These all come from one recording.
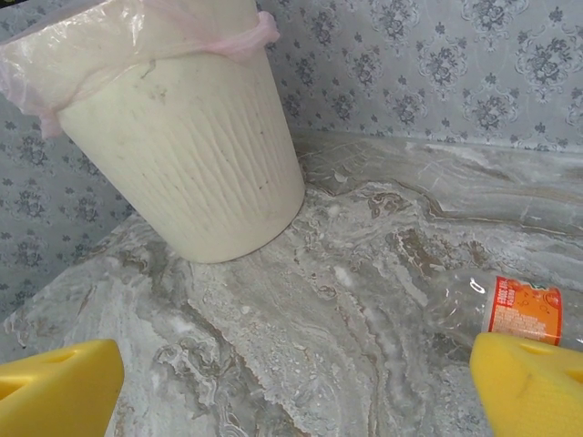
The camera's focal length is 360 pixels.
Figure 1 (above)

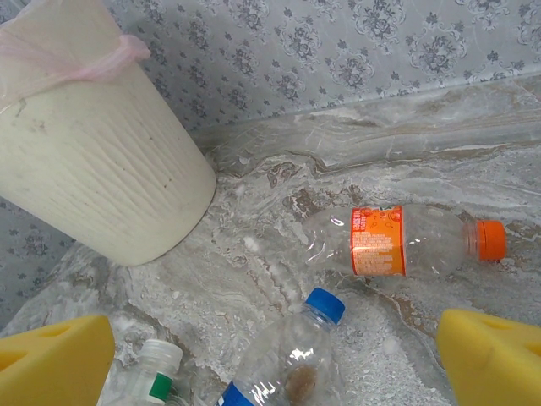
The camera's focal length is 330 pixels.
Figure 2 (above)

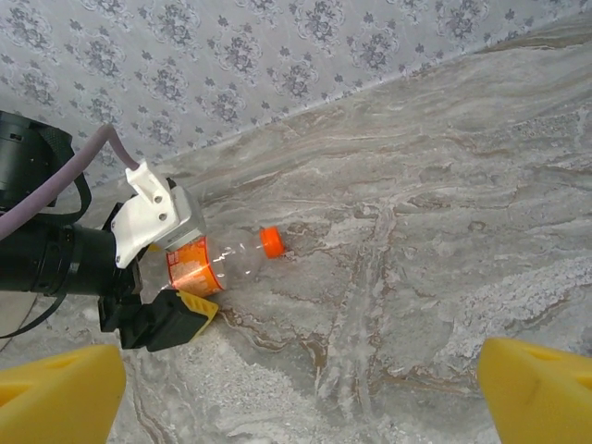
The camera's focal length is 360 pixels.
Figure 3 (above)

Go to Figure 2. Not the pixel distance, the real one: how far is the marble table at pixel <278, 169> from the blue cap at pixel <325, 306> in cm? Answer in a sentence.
The straight-line distance between the marble table at pixel <278, 169> and the blue cap at pixel <325, 306> is 26 centimetres.

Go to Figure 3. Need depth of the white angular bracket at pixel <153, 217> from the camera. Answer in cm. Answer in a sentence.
Relative to the camera, the white angular bracket at pixel <153, 217> sits at a depth of 29 centimetres.

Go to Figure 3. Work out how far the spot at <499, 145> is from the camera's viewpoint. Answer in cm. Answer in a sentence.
The range from the camera to the spot at <499, 145> is 36 centimetres.

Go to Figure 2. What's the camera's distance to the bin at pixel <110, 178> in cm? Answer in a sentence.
The bin at pixel <110, 178> appears at a camera distance of 38 centimetres.

